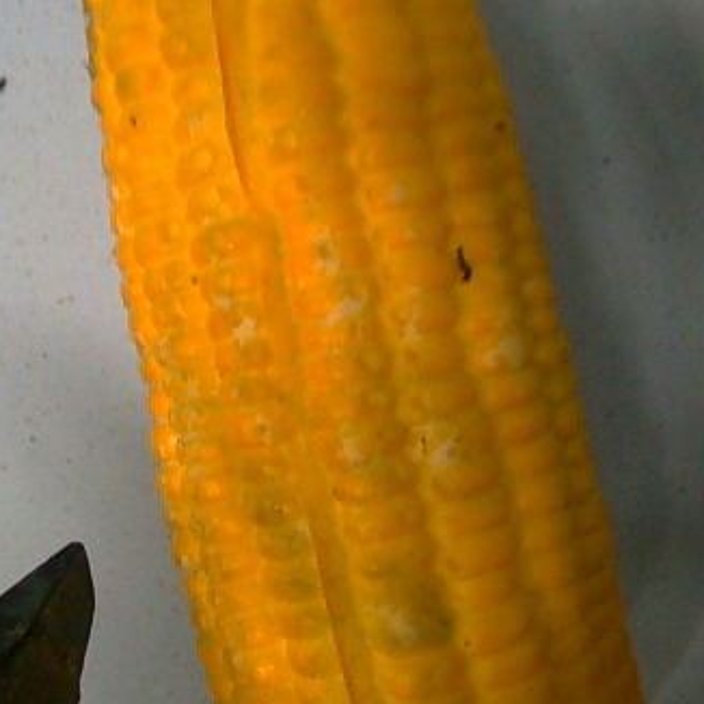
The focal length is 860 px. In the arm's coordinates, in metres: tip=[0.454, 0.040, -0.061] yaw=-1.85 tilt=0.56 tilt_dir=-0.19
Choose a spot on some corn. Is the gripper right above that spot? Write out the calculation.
Corn: pixel (340, 342)
Going straight down, the gripper lands at: (428, 566)
Offset right in the image ≈ -0.009 m
Offset up in the image ≈ 0.024 m
Image right, in the arm's axes = (cos(yaw), sin(yaw)) = (cos(-1.85), sin(-1.85)) = (-0.276, -0.961)
Image up, in the arm's axes = (-sin(yaw), cos(yaw)) = (0.961, -0.276)
Move = offset right × image right + offset up × image up = -0.009 × (-0.276, -0.961) + 0.024 × (0.961, -0.276) = (0.026, 0.002) m
New position = tip + move = (0.454, 0.040) + (0.026, 0.002) = (0.480, 0.042) m
Distance to move = √(0.026² + 0.002²) = 0.026 m
Lined up (within 0.02 m)? 0.026 ≥ 0.02, so no
